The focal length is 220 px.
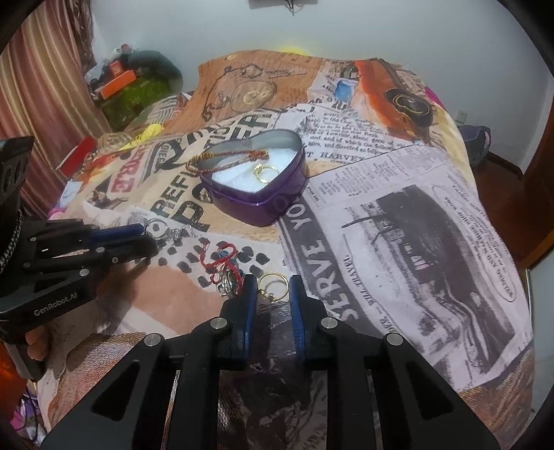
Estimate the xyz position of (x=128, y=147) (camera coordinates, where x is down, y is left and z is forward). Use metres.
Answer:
(-0.239, 0.448, 0.508)

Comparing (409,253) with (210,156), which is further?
(210,156)

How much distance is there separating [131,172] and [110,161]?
0.105m

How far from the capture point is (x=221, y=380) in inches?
3.06

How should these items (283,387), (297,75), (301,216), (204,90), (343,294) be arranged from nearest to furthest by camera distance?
(283,387), (343,294), (301,216), (297,75), (204,90)

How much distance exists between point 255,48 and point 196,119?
102.4 cm

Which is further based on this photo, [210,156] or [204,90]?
[204,90]

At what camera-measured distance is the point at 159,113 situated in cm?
87.1

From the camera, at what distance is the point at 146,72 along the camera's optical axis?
105.0 centimetres

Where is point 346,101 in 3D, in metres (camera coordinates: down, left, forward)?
(-0.299, -0.171, 0.440)

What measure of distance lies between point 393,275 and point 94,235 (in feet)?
0.725

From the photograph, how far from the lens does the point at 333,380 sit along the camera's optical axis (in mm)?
52

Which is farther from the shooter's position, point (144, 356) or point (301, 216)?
point (301, 216)

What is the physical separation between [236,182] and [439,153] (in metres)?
0.256

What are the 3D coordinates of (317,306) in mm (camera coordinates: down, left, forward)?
(36, -18, 90)

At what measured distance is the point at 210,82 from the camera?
1.711 feet

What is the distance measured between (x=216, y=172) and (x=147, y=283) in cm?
10.9

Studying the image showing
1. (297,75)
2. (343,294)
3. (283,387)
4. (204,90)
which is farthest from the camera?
(204,90)

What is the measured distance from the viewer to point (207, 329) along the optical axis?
2.84 inches

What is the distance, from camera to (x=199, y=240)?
0.168m

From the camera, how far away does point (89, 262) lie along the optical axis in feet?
0.310

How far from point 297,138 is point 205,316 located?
6.67 inches

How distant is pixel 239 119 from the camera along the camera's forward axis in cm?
27.0
